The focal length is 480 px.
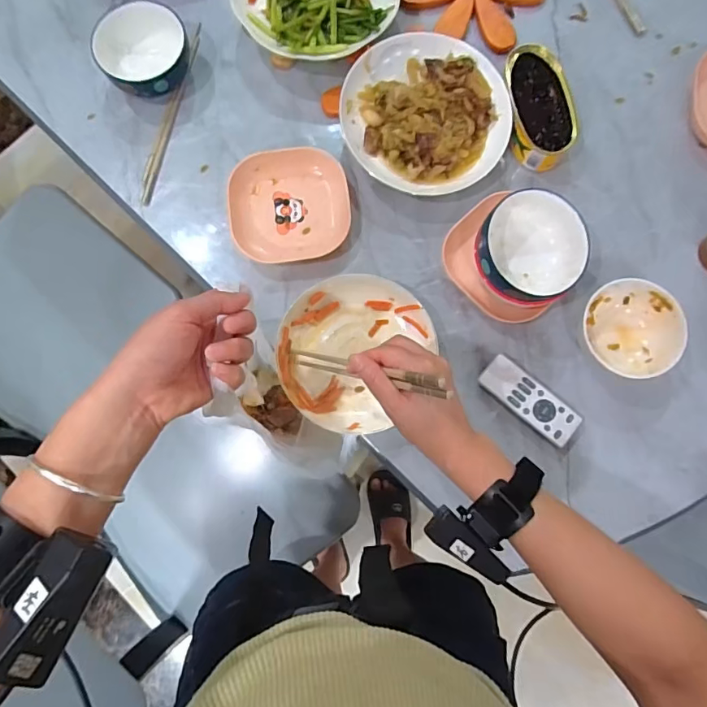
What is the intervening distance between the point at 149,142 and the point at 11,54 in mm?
222

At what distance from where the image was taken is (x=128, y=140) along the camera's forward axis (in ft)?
1.99

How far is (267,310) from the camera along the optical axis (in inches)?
22.86

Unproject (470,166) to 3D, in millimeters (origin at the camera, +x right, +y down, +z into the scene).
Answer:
(142, -228, 587)

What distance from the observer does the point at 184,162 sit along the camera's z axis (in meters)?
0.60

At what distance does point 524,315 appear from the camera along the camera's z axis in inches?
22.31

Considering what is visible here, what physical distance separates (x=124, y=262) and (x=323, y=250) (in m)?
0.60

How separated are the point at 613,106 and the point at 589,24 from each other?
121 millimetres

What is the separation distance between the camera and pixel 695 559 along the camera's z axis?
882 mm

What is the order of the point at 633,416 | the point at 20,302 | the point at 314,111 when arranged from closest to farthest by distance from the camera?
the point at 633,416
the point at 314,111
the point at 20,302

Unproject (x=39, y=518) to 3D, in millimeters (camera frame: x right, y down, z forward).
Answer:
(-171, 90, 263)

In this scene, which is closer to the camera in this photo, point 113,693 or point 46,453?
point 46,453

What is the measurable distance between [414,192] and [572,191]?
19.9 cm

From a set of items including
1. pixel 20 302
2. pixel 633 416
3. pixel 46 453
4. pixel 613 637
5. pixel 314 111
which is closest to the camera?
pixel 46 453

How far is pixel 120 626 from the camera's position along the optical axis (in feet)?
3.73

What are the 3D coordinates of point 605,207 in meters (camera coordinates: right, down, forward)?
(0.311, -0.180, 0.595)

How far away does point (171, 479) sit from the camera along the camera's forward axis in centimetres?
83.1

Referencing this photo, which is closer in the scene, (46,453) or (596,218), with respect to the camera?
(46,453)

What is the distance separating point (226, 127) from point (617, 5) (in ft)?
1.82

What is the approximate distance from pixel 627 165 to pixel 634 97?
9.6 cm

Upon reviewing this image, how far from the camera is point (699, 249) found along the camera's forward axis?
0.59 metres

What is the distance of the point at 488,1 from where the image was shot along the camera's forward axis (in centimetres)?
64.0

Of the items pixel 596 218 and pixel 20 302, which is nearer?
pixel 596 218
